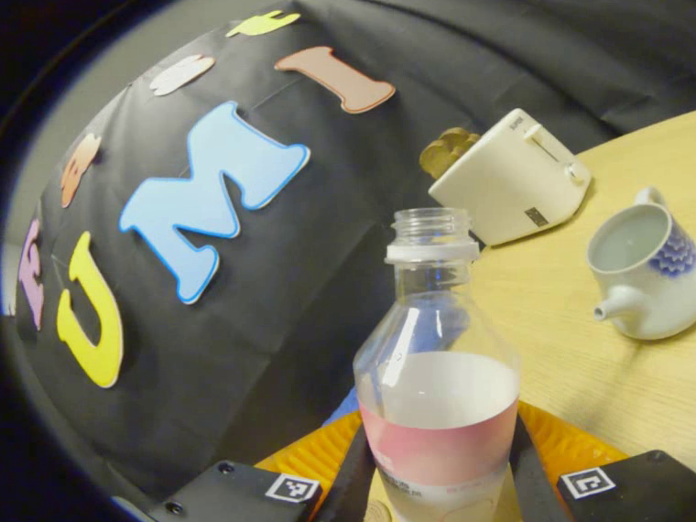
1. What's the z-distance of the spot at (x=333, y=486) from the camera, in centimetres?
6.8 centimetres
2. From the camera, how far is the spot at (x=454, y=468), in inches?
3.0 inches
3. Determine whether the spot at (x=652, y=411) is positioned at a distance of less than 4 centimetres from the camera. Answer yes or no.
no
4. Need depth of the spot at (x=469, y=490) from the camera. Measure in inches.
3.0 inches
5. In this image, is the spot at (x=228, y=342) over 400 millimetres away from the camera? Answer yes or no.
yes
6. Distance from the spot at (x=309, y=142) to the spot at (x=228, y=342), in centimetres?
46.3 centimetres
